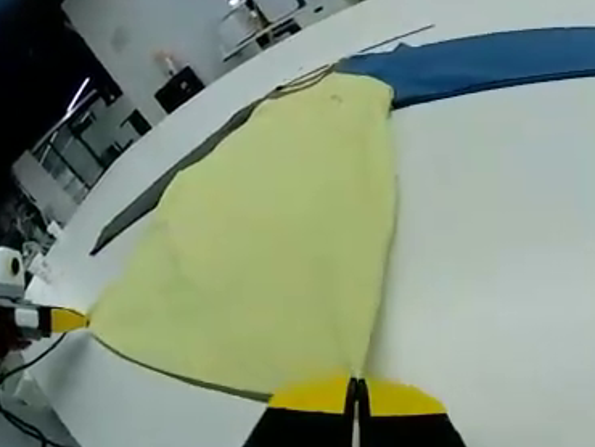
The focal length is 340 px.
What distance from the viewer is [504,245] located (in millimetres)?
122

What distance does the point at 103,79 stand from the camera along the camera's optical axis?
2.953 m

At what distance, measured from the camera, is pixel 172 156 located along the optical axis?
665 millimetres

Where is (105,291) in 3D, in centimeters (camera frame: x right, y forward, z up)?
(-24.8, 37.7, -8.6)

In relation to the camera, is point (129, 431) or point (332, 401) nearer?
point (332, 401)

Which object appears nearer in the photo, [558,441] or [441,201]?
[558,441]

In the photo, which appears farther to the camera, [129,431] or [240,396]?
[129,431]

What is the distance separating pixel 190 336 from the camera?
0.214 meters

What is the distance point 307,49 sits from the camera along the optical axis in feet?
2.130

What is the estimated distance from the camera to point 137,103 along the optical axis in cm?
298.3

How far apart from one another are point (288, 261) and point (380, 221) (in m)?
0.060

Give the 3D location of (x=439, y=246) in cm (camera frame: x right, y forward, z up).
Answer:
(6.5, 14.5, -1.1)

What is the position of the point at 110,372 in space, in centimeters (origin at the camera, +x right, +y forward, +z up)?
(-17.9, 25.9, -13.6)

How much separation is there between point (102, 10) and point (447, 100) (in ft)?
11.546

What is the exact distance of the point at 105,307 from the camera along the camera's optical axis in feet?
1.125

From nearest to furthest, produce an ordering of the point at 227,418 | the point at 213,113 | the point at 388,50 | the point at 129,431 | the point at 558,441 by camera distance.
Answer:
the point at 558,441, the point at 227,418, the point at 129,431, the point at 388,50, the point at 213,113

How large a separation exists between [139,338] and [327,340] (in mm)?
192

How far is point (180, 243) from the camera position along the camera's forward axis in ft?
1.016

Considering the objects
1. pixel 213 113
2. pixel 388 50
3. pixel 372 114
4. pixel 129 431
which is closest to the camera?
pixel 129 431

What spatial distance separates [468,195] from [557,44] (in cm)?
20.1

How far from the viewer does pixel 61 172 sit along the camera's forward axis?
468.7cm

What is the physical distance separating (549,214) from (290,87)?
1.393 ft

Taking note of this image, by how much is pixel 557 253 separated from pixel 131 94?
3.587 metres
